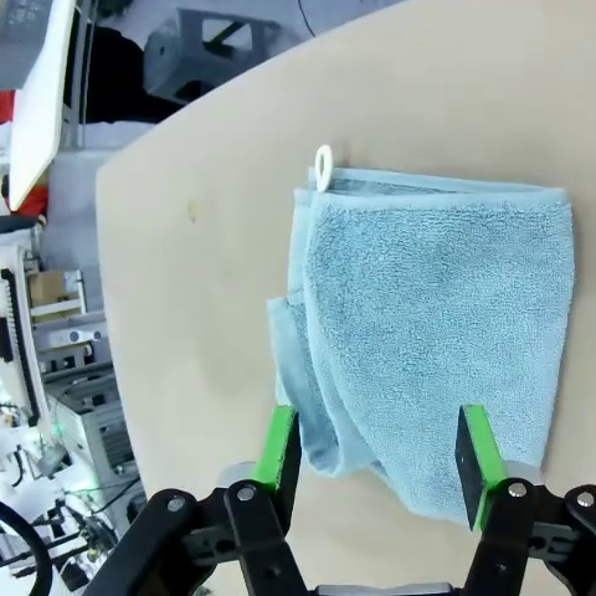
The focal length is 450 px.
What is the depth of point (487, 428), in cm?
12.6
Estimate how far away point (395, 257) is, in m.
0.23
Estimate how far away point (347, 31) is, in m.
0.26
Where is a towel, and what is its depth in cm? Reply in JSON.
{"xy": [424, 307], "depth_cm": 23.3}
